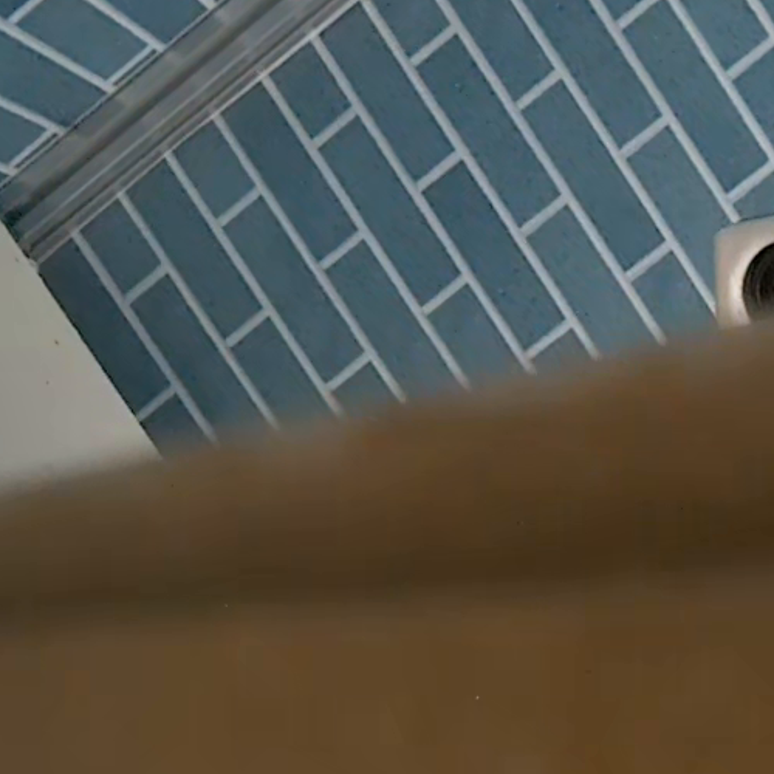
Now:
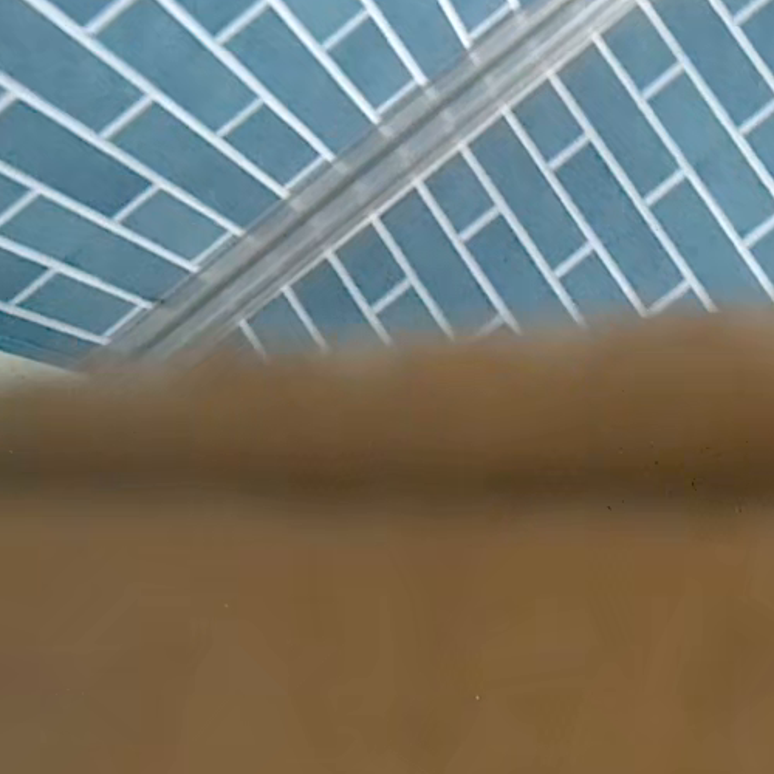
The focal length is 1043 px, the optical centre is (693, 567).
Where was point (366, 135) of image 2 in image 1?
out of view
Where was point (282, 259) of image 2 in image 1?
[210, 80]
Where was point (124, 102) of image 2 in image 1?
out of view
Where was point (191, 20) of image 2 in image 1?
out of view
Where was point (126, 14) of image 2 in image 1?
out of view
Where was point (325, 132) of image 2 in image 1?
out of view
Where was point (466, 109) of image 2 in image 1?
out of view
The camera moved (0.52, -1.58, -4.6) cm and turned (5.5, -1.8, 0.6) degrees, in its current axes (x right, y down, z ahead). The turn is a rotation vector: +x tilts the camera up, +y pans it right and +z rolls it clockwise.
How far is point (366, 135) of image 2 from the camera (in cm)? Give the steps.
In image 1: out of view, so can't triangulate
Estimated depth ≈ 73.7 cm
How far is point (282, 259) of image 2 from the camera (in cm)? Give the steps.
In image 1: (210, 80)
Lens distortion: small, but non-square pixels can throw off triangulation
Estimated depth ≈ 75.7 cm
